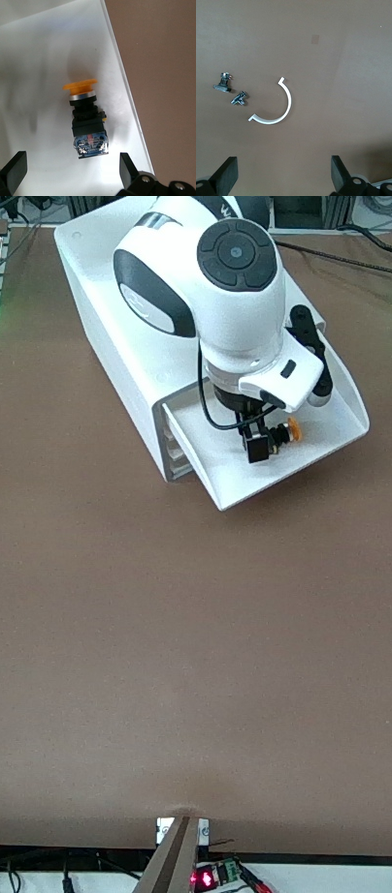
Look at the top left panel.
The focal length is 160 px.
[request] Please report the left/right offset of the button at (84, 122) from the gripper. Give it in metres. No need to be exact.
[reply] About 0.01 metres to the right.
